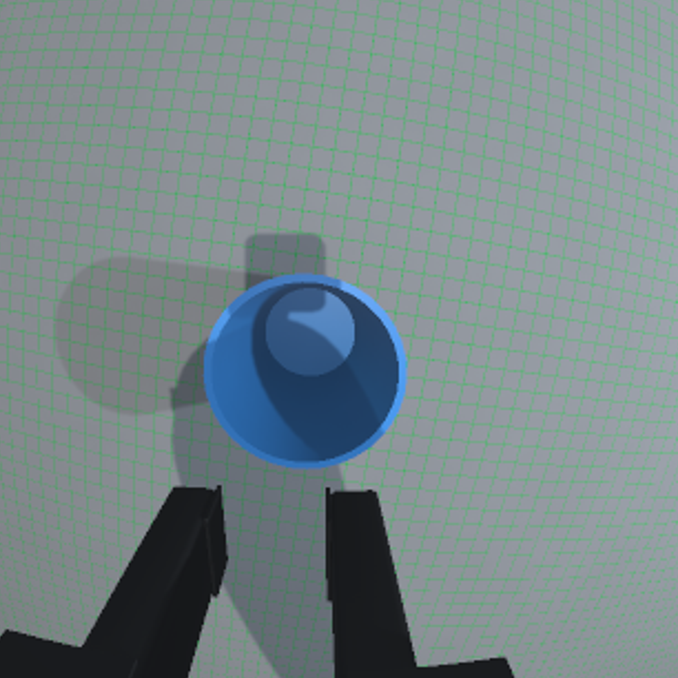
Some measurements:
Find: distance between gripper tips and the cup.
The gap is 162mm.
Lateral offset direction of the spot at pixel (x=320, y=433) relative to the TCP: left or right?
Pretty sure it's right.
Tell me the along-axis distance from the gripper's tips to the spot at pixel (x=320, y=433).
Still 103mm.
